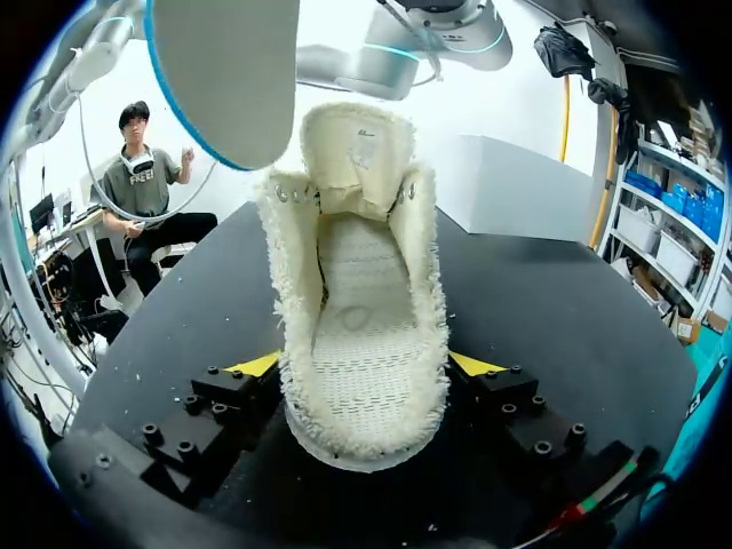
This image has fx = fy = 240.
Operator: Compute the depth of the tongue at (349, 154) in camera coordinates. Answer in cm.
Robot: 16.8
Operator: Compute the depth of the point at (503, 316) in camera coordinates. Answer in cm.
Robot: 17.4
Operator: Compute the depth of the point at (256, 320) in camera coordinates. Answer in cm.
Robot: 15.9
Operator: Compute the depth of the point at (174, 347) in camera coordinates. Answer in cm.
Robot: 12.5
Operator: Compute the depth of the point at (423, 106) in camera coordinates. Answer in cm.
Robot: 117.5
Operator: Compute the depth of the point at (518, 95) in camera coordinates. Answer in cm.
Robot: 103.7
